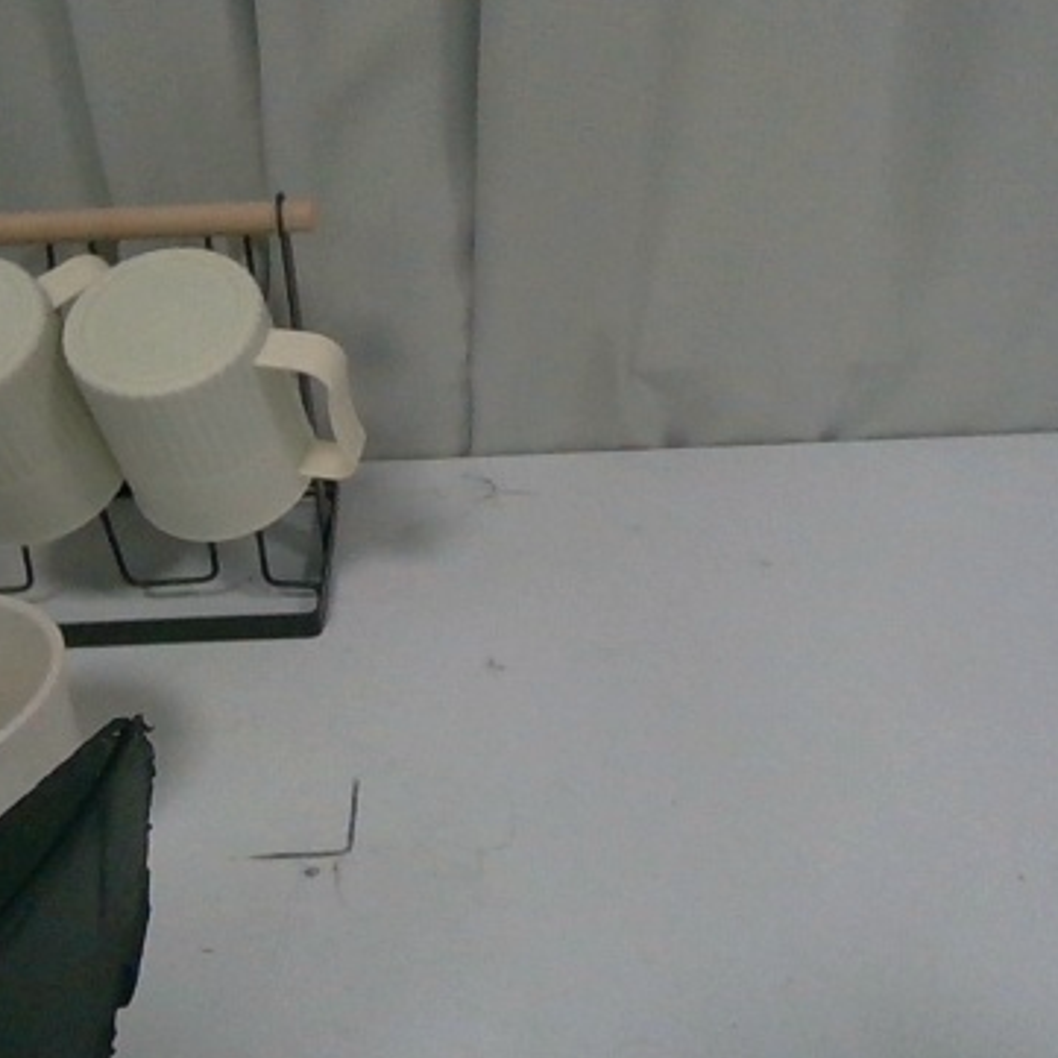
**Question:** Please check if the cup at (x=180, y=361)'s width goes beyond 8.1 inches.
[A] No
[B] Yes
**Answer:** [A]

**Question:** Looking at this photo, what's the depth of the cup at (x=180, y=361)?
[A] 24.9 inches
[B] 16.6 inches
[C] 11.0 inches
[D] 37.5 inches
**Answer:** [B]

